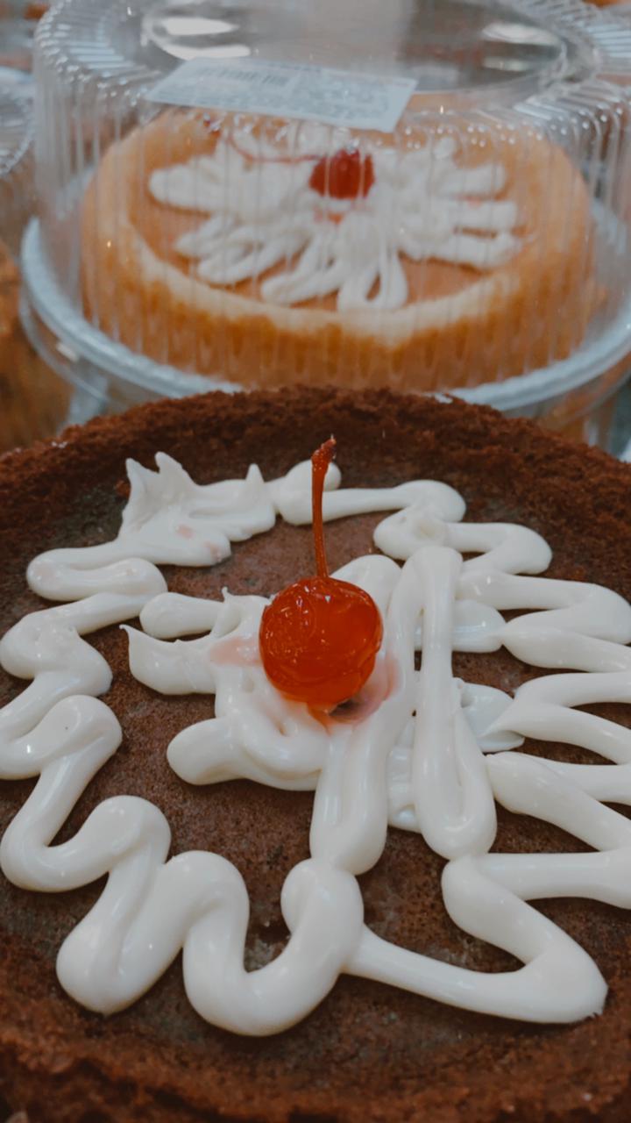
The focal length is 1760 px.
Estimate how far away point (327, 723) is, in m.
0.496
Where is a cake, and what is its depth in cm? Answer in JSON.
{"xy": [338, 249], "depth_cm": 68.3}
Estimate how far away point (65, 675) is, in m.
0.513
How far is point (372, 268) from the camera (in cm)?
68.2
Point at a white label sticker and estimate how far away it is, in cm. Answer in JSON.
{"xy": [287, 92], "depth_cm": 67.8}
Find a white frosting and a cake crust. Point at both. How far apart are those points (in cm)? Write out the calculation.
White frosting: pixel (335, 227), depth ≈ 68.6 cm
Cake crust: pixel (315, 332), depth ≈ 67.3 cm
Difference across the image ≈ 4.3 cm
Depth difference = 68.6 - 67.3 = 1.3 cm
Straight-line distance = √(difference across the image² + depth difference²) = √(4.3² + 1.3²) = 4.5 cm
